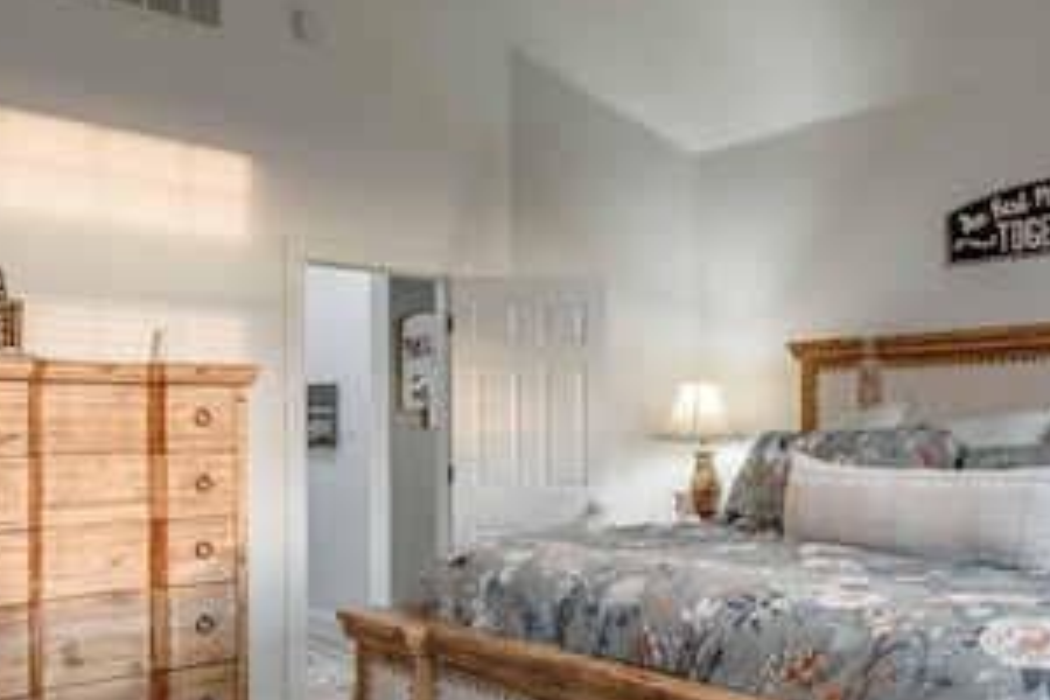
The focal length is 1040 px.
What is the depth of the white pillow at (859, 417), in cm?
402.7
